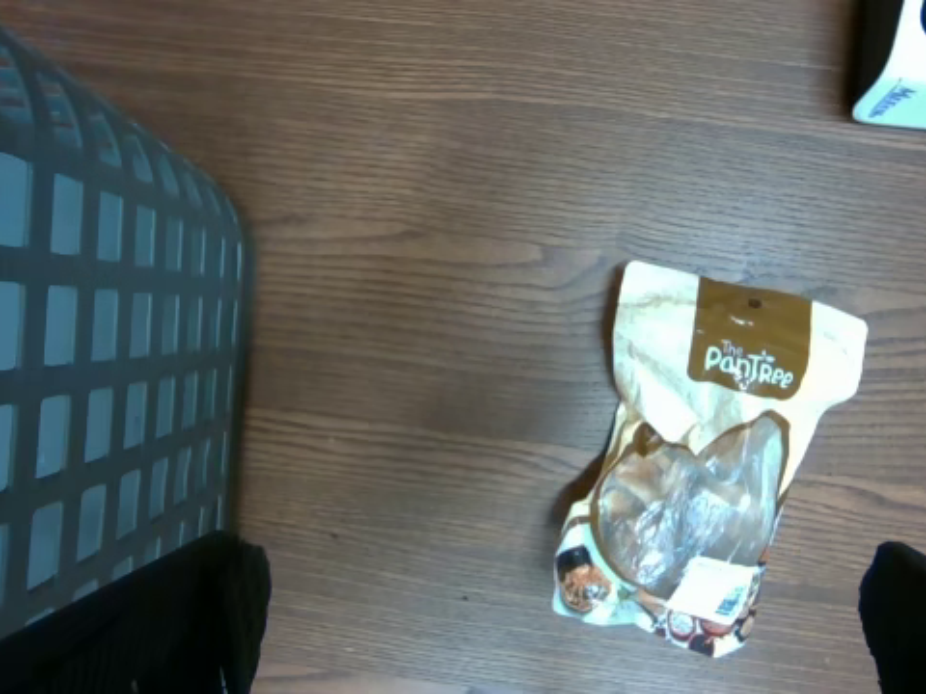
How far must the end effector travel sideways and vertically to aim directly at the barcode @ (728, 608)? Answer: Adjust 4.0 in right and 9.1 in down.
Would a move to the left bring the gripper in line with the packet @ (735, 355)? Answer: no
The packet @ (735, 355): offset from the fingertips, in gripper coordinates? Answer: It's 4.0 in right, 3.4 in down and 9.6 in forward in the gripper's frame.
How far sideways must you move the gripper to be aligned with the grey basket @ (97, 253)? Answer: My estimate is 6.5 in left.
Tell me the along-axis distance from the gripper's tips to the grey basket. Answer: The grey basket: 5.7 in.
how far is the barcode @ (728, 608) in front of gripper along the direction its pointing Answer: Roughly 7.7 in ahead of the tips.
